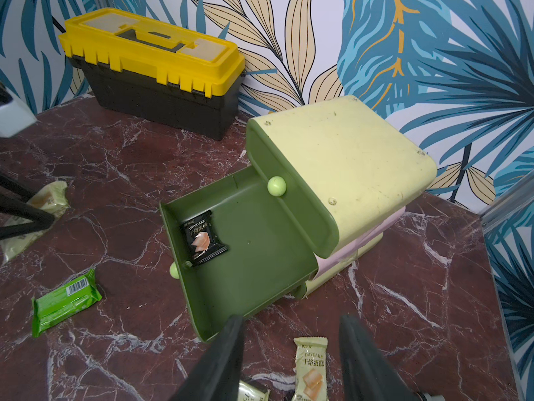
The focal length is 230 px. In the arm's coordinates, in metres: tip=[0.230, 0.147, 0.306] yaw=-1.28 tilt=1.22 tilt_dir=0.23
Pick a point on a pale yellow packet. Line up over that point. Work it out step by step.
Pale yellow packet: at (311, 367)
Going straight down, the gripper lands at: (251, 390)
Error right in the picture ≈ 0.081 m
Error up in the picture ≈ 0.027 m
Picture right, in the arm's axes = (cos(yaw), sin(yaw)) = (cos(-1.28), sin(-1.28)) = (0.287, -0.958)
Picture up, in the arm's axes = (-sin(yaw), cos(yaw)) = (0.958, 0.287)
Move = error right × picture right + error up × picture up = 0.081 × (0.287, -0.958) + 0.027 × (0.958, 0.287) = (0.049, -0.070) m
Target = tip + move = (0.230, 0.147) + (0.049, -0.070) = (0.279, 0.077) m
Length of the move = √(0.049² + (-0.070)²) = 0.085 m
Already lined up (within 0.02 m)? 0.085 ≥ 0.02, so no
